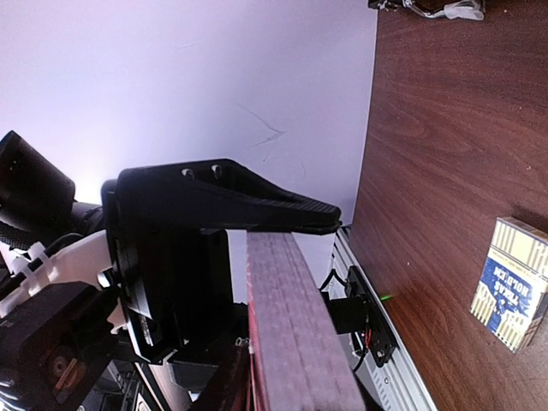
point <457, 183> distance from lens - 26.3 cm
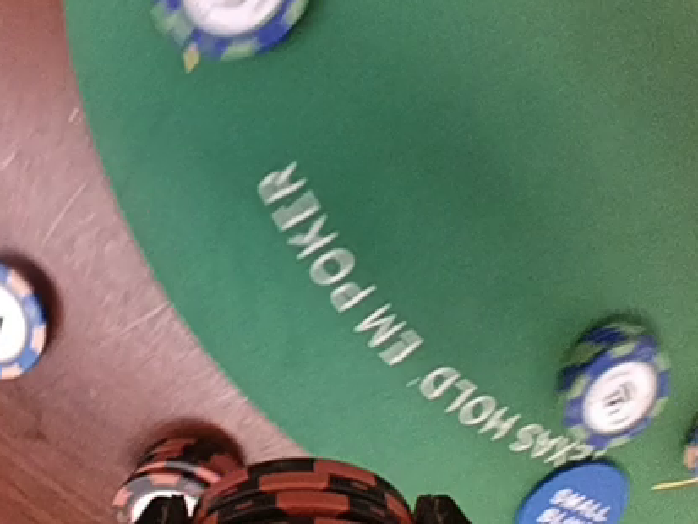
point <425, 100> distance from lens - 16.1 cm
